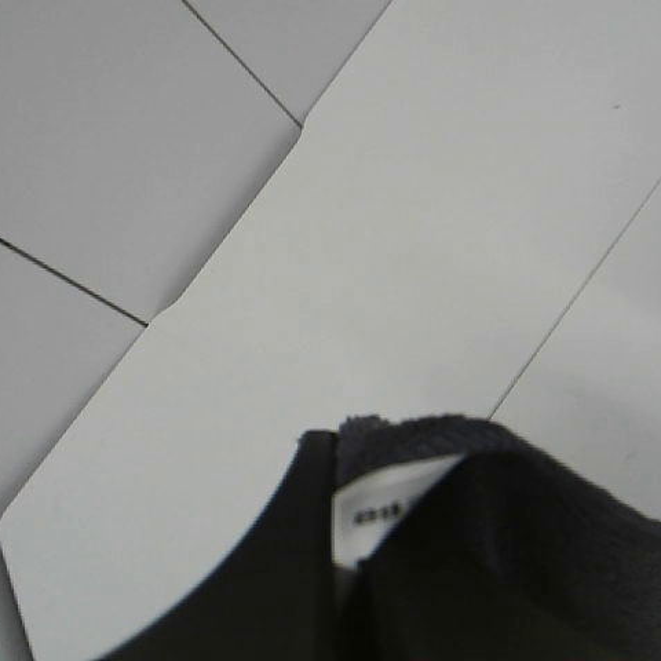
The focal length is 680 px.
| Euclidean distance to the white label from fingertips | 0.031 m |
